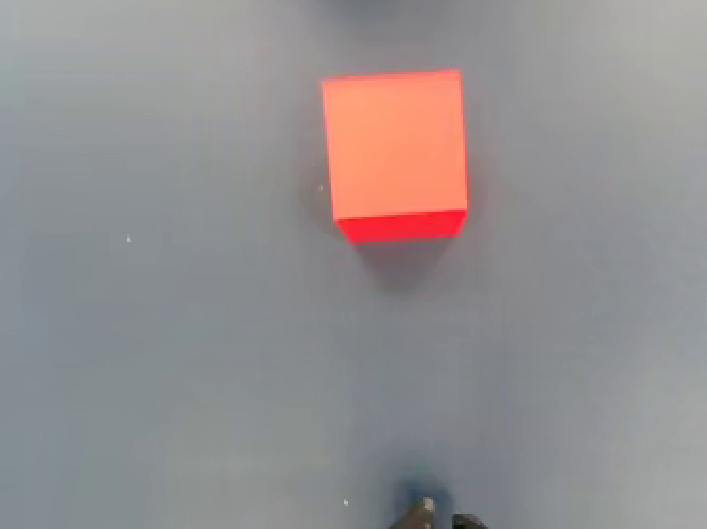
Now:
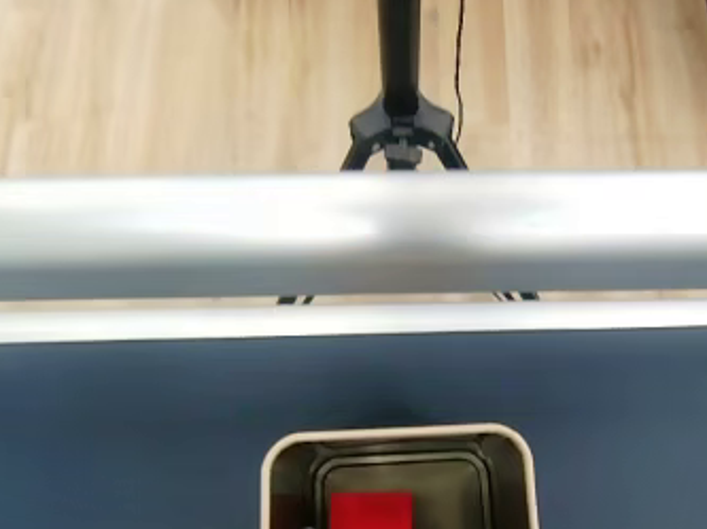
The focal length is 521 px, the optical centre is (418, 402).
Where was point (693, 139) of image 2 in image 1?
out of view
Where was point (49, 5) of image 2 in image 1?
out of view
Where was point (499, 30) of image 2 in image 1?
out of view
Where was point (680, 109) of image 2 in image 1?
out of view
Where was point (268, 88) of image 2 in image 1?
out of view
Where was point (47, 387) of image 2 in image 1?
out of view
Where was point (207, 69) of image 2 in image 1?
out of view
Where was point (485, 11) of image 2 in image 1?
out of view
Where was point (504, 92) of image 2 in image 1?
out of view
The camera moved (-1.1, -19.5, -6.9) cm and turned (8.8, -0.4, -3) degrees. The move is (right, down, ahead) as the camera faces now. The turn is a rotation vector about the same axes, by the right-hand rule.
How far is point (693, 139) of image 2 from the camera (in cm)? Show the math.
In image 1: out of view, so can't triangulate
Depth ~ 100.6 cm
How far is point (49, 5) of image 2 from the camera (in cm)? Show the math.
In image 1: out of view, so can't triangulate
Depth ~ 102.2 cm
